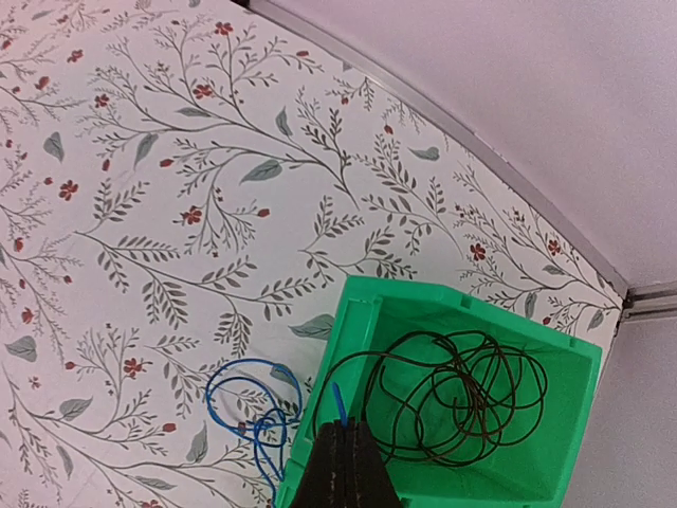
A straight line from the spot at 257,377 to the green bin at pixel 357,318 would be 80mm long.
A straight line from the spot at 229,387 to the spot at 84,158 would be 206mm long.
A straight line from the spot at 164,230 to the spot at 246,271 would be 66mm long.
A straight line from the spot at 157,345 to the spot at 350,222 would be 161mm long.
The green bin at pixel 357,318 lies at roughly 208mm from the camera.
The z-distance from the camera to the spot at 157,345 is 215mm.
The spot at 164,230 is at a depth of 231mm.
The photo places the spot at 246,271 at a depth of 238mm.
